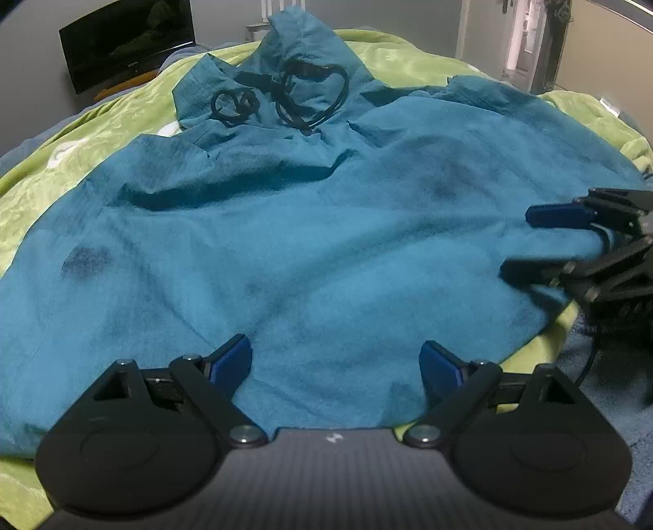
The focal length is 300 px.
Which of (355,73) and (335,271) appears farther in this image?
(355,73)

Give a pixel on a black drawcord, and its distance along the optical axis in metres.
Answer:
(294, 95), 0.376 metres

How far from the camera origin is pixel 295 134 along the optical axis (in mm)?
332

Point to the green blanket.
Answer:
[416,53]

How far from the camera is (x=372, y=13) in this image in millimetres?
1462

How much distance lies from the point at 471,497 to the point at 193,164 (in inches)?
13.24

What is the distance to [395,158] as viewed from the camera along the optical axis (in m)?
0.286

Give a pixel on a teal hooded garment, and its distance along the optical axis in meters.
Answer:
[326,228], 0.236 meters

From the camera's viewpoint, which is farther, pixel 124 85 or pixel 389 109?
pixel 124 85

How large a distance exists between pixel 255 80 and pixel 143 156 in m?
0.263

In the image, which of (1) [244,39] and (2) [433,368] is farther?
(1) [244,39]

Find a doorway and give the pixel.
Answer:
(526, 36)

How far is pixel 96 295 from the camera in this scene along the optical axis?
0.173m

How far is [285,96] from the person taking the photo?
0.382 meters

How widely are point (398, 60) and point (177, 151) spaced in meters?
0.531

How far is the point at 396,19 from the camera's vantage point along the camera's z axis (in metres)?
1.535

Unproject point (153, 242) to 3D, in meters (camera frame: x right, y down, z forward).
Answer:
(-0.141, -0.025, 0.214)

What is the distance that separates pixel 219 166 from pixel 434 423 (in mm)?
281

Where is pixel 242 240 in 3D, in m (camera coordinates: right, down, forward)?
(-0.067, -0.025, 0.227)

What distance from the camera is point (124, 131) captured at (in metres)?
0.408

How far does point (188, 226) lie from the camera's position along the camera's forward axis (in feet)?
0.734
